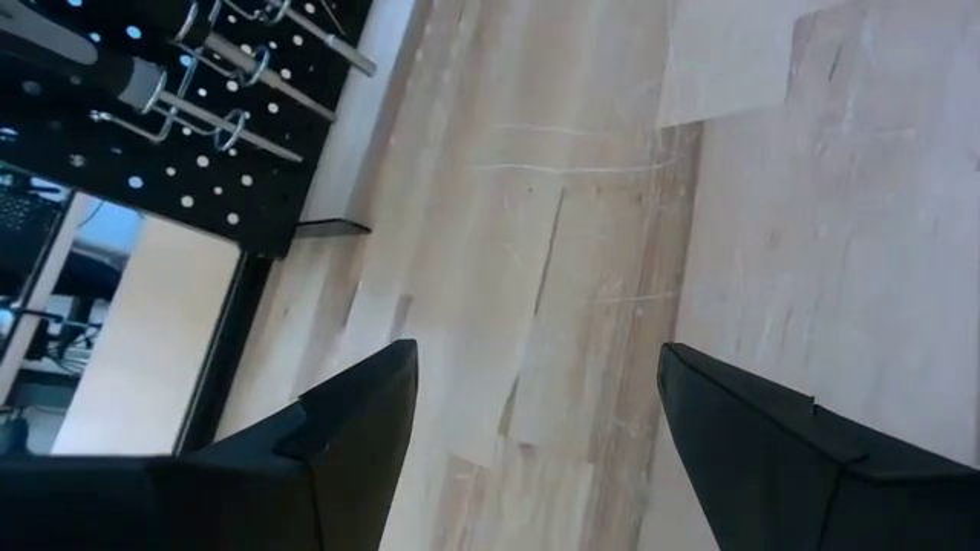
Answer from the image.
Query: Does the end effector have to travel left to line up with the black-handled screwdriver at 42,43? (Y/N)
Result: Y
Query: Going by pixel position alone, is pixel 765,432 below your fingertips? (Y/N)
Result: Y
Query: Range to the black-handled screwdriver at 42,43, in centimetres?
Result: approximately 20.2cm
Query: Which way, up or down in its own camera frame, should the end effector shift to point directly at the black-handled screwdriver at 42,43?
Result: up
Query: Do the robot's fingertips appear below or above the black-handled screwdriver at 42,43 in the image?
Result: below
